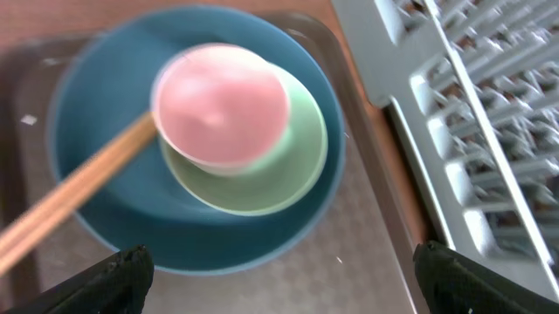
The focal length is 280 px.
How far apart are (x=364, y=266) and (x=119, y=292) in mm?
217

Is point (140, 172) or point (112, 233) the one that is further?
point (140, 172)

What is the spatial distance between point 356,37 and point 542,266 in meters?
0.243

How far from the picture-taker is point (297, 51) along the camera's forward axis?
24.0 cm

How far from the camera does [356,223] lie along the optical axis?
0.260m

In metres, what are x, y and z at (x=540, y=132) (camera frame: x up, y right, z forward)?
(0.030, 0.298, 0.323)

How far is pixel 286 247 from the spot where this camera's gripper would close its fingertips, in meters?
0.101

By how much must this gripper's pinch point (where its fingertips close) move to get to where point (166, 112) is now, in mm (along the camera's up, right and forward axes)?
(59, -63, 63)

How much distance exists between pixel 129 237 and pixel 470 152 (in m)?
0.252

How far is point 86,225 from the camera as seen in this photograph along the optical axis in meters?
0.169

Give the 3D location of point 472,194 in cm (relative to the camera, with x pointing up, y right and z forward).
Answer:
(-2.9, 15.1, 22.1)

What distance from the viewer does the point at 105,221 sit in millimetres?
182

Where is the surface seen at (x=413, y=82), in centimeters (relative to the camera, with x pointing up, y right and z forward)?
(6.5, 11.4, 24.4)

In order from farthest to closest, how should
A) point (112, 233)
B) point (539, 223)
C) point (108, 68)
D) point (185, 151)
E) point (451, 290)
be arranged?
point (539, 223), point (108, 68), point (112, 233), point (185, 151), point (451, 290)

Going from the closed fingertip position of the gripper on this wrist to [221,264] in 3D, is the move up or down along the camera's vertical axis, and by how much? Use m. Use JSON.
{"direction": "down", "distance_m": 0.036}

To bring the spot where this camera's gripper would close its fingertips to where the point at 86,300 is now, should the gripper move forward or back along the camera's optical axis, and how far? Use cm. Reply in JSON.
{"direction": "back", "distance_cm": 2.7}

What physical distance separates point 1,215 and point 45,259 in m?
0.042

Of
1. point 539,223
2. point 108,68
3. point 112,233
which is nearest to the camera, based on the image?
point 112,233

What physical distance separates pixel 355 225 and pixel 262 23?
0.195 meters

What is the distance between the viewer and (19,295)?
0.191m

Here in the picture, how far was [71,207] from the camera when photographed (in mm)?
164

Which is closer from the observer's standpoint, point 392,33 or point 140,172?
point 140,172

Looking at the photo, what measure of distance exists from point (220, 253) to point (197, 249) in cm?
1.7

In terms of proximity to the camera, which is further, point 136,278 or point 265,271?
point 265,271

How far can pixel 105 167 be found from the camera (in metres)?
0.179

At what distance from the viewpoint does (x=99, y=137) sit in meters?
0.209

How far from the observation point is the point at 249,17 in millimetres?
233
